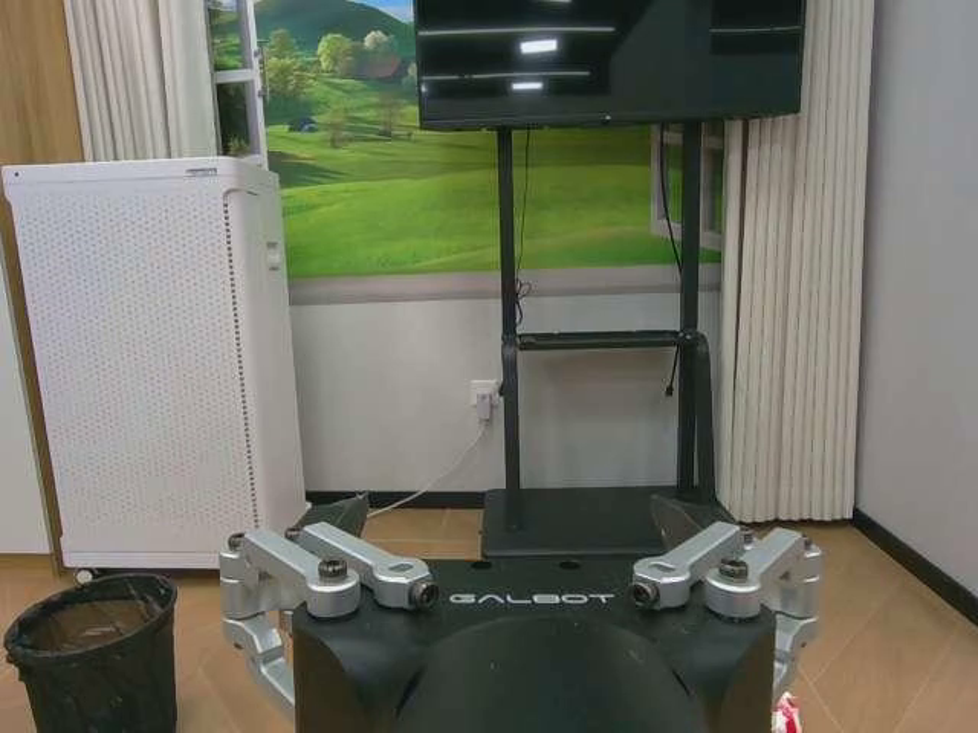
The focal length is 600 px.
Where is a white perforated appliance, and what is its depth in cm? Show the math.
Position in the image: (155, 258)
Opposite edges: (139, 162), (172, 567)
Size in the image = √((172 − 139)² + (567 − 162)²) = 406 px
Real size ≈ 100.1 cm
Depth = focal length × real size / size in the image = 600 × 100.1 / 406 = 147.9 cm
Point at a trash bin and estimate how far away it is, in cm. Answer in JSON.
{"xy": [89, 649], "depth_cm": 89.3}
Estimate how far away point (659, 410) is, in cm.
189.7
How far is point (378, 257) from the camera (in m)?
1.886
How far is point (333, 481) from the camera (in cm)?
203.9
